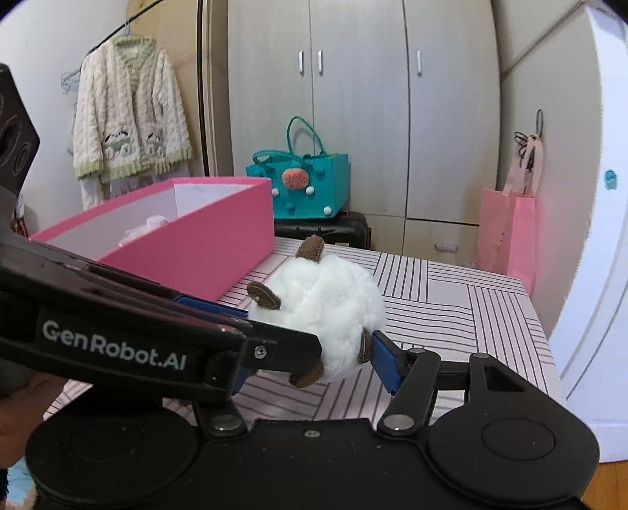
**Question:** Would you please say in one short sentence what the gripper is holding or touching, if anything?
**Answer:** The gripper is holding a fluffy white plush toy with brown knitted parts.

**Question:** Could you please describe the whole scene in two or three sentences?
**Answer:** A black gripper reaches over a surface covered in white cloth with dark lines, holding a fluffy white toy beside an open pink box. Behind it are a teal bag with round decorations, pale cabinets and a cream garment with green trim on a rack. A pink bag hangs from a hook on the right.

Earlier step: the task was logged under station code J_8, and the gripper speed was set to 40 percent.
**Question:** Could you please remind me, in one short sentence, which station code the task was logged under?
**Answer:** The task was logged under station code J_8.

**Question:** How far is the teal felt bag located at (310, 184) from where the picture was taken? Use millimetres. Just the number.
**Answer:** 911

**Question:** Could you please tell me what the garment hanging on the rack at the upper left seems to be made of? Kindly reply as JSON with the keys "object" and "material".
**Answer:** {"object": "hanging garment", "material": "knitted yarn"}

